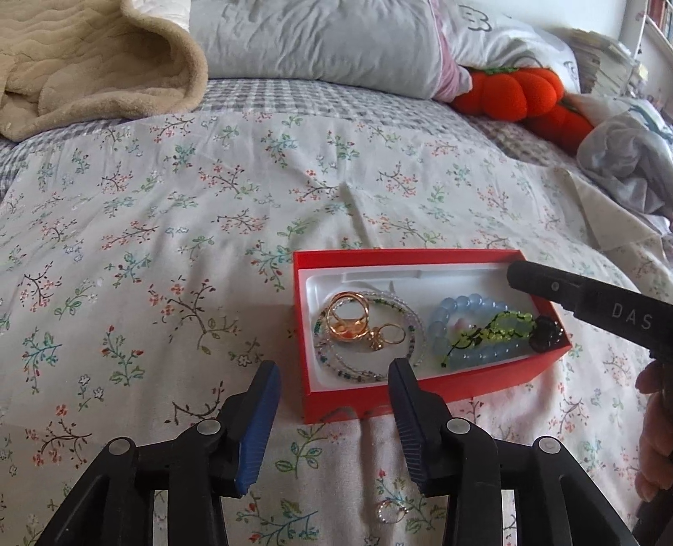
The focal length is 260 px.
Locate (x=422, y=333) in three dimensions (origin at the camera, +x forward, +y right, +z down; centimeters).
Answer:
(18.5, 5.2, 3.1)

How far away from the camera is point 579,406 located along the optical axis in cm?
19.0

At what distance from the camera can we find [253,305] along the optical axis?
0.22 m

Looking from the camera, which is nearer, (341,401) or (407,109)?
(341,401)

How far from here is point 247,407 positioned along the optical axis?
0.08m

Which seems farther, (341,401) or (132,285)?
(132,285)

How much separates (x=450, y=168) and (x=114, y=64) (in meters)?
0.71

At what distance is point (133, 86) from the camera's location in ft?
1.32

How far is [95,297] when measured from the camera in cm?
19.6

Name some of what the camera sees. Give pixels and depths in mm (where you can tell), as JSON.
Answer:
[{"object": "dark charm", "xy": [544, 333], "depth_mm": 168}, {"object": "clear beaded bracelet", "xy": [414, 331]}, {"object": "red box", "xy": [425, 384]}, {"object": "small loose ring", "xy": [388, 512]}, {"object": "blue bead bracelet", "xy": [467, 303]}, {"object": "beige blanket", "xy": [84, 63]}]

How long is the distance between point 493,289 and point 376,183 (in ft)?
0.74

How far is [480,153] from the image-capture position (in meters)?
0.42

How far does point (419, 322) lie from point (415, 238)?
125 mm

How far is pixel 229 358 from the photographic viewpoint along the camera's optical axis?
0.633 ft

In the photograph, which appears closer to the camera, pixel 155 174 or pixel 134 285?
pixel 134 285

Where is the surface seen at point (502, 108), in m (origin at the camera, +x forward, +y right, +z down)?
(0.607, 0.412, -0.438)

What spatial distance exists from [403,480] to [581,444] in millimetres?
160

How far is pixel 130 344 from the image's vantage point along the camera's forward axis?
0.18m
